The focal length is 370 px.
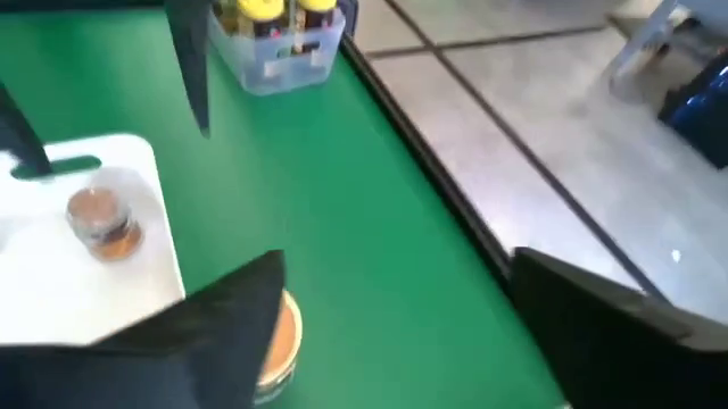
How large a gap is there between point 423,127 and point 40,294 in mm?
1648

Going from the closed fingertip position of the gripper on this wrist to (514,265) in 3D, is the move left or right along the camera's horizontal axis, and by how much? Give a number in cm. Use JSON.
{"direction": "right", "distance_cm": 3.4}

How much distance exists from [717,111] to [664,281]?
3.996ft

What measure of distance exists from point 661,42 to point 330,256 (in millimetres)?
3476

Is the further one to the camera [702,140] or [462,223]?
[702,140]

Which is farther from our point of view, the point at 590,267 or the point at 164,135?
the point at 590,267

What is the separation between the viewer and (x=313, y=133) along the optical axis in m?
0.450

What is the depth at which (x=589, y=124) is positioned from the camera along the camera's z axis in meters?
2.088

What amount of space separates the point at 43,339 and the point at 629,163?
94.39 inches

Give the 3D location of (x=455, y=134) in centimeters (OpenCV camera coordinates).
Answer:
(45.6, -33.1, 179.4)

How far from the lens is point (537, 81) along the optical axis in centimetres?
222.9

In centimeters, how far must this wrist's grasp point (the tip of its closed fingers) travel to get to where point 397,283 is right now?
25.8

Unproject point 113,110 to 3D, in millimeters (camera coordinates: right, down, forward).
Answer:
(-281, -103, 412)

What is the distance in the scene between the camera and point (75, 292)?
0.964 ft

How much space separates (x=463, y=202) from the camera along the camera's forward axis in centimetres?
41.5

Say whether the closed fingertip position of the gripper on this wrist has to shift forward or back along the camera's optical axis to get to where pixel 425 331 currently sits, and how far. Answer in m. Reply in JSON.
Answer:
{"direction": "forward", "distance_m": 0.227}

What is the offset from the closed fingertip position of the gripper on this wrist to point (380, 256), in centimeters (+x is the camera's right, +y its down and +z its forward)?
(0.8, 3.6, 26.3)

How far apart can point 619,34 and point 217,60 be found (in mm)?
3427

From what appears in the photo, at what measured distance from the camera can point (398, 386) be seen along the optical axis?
0.305 meters

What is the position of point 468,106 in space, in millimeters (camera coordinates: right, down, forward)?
(561, -510, 1944)

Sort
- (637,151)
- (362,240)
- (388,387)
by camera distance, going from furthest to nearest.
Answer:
(637,151), (362,240), (388,387)

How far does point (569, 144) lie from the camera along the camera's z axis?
1940 mm

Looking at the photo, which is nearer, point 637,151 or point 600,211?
point 600,211

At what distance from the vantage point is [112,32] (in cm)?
48.8

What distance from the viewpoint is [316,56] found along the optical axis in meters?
0.466

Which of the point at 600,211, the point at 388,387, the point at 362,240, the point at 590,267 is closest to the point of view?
the point at 388,387

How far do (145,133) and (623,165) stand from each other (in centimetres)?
223.9
